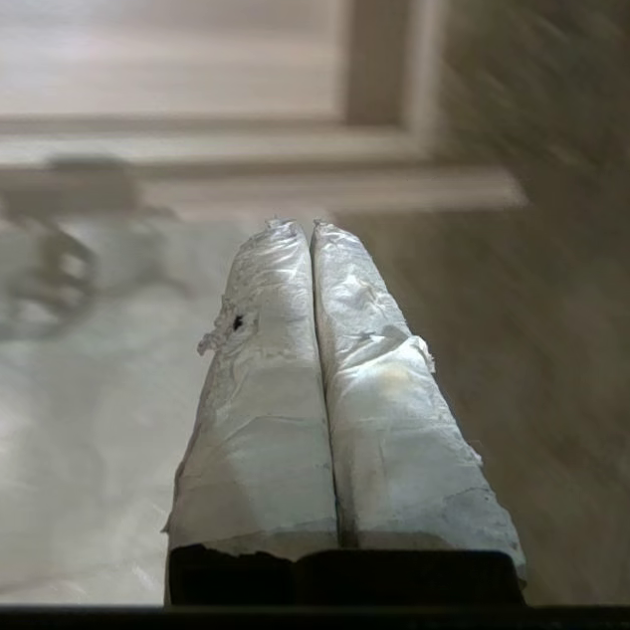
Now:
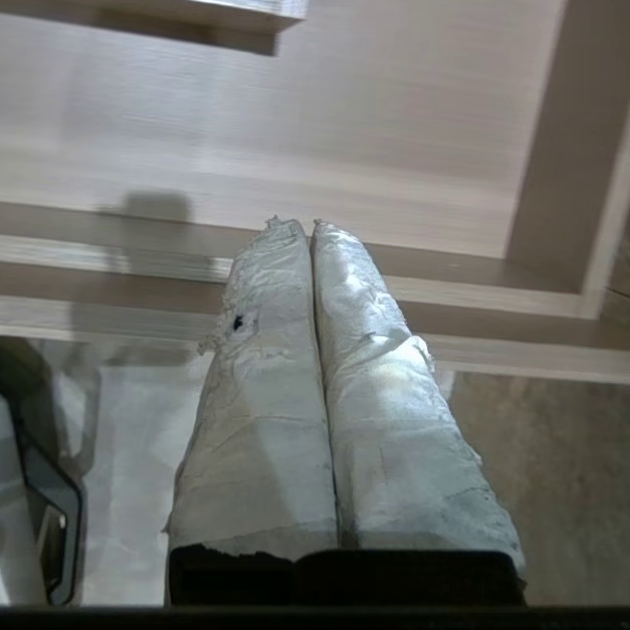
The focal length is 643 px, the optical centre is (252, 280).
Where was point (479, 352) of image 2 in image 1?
[299, 194]
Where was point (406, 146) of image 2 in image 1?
[217, 2]
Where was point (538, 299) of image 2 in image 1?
[366, 140]
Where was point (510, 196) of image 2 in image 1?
[331, 47]
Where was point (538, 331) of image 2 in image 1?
[363, 168]
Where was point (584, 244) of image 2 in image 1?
[404, 76]
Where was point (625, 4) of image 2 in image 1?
out of view
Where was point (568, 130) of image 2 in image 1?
out of view
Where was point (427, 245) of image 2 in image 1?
[258, 109]
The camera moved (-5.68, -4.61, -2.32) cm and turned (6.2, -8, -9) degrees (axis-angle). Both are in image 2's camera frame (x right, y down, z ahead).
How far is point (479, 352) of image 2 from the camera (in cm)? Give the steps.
Same point in image 1: (299, 194)
Lens distortion: small
Without the rotation = (299, 194) rotated by (-6.2, 8, 9) degrees = (397, 278)
Disparity in x = 397 − 479 = -82 px
Pixels from centre = 397 − 252 = 145 px
Depth = (focal length × move right − pixels from centre × move ahead) / disparity = (643 × (-5.68) − 145 × (-2.32)) / (-82) = (-3652.24 − (-336.4)) / (-82) = -3315.84 / (-82) = 40.4 cm
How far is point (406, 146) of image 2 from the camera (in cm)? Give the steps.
Same point in image 1: (217, 2)
Lens distortion: small
Without the rotation = (217, 2) rotated by (-6.2, 8, 9) degrees = (344, 84)
Disparity in x = 344 − 406 = -62 px
Pixels from centre = 344 − 252 = 92 px
Depth = (focal length × move right − pixels from centre × move ahead) / disparity = (643 × (-5.68) − 92 × (-2.32)) / (-62) = (-3652.24 − (-213.44)) / (-62) = -3438.8 / (-62) = 55.5 cm
